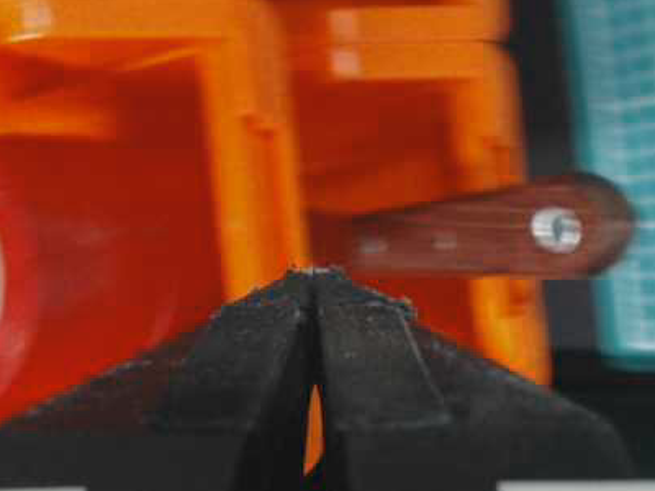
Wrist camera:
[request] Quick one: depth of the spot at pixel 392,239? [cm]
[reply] 31.1
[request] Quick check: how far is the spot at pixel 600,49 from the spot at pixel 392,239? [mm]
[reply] 186
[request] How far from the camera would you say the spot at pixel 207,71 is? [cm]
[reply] 23.1
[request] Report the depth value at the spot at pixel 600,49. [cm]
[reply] 44.6
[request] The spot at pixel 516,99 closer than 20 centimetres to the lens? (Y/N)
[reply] N.
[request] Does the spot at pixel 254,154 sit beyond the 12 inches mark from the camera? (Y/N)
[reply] N.
